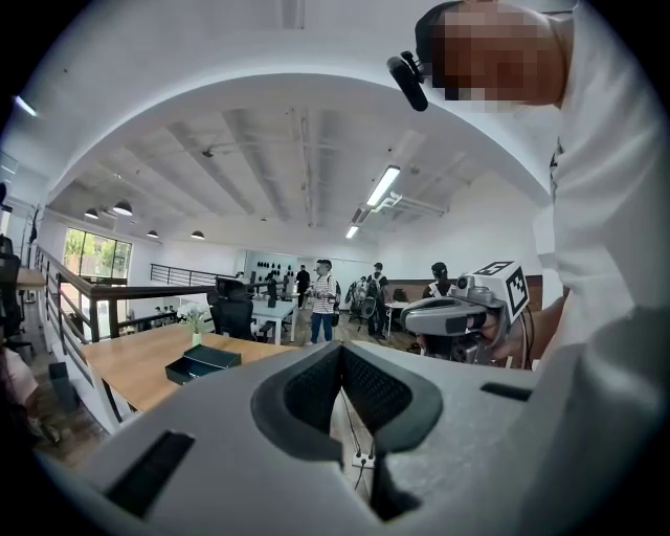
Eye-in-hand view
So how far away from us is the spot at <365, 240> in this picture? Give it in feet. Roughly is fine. 20ft.
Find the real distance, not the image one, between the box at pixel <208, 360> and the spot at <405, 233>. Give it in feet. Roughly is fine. 16ft.
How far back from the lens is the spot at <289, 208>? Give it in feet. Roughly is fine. 17ft.
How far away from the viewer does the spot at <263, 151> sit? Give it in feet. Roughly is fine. 9ft.
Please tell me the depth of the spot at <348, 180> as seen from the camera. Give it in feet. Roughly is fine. 11ft.
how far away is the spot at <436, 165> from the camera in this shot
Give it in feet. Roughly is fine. 7ft.
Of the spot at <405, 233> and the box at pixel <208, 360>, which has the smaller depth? The box at pixel <208, 360>.
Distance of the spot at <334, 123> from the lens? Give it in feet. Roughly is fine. 6ft.
